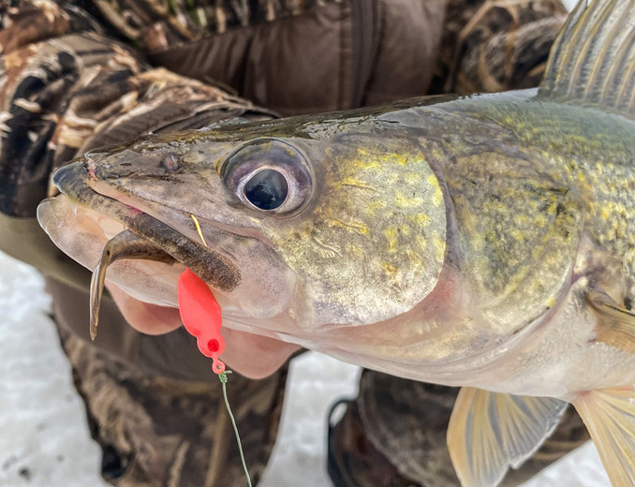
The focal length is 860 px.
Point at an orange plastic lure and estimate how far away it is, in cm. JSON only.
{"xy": [201, 317], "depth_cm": 22.6}
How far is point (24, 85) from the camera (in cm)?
31.9
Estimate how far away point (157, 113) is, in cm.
31.7
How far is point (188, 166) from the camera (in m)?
0.228
